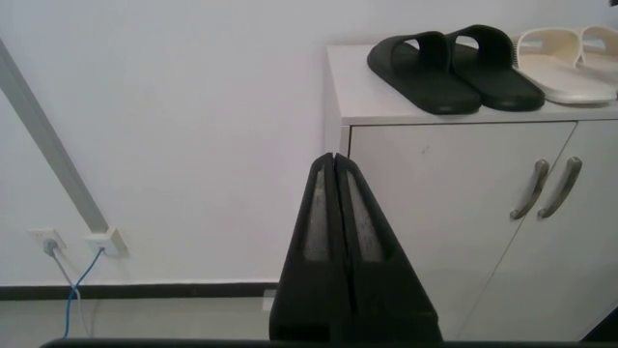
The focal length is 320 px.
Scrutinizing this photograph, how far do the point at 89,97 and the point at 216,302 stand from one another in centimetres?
70.0

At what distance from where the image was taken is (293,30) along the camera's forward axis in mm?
576

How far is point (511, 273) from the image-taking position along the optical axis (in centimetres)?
53.7

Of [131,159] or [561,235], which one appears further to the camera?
[131,159]

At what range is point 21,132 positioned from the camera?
666 millimetres

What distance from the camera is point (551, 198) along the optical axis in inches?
16.85

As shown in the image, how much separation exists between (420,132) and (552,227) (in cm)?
30.0

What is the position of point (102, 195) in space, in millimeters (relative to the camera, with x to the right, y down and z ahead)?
(-505, 46, 775)

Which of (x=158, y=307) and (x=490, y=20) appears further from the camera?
(x=158, y=307)

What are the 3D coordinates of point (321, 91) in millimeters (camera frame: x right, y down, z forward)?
(30, -172, 630)

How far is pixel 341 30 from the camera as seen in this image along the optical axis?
579mm

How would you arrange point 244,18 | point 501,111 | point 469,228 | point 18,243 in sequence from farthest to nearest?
point 18,243 > point 244,18 > point 469,228 > point 501,111

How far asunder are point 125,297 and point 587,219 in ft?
3.93

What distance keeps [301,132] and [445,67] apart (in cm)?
33.6

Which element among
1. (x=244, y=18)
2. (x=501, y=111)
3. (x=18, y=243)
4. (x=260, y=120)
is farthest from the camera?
(x=18, y=243)

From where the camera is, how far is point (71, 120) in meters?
0.66

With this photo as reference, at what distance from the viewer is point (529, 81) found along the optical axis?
384 mm

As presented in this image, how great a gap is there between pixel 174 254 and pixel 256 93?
1.835 ft

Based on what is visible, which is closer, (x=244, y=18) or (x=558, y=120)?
(x=558, y=120)

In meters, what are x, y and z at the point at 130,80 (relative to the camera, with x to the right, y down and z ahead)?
(-0.344, -0.190, 0.613)

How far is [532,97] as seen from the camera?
353 mm

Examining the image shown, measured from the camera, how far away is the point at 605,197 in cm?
44.1

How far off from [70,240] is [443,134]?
0.98m
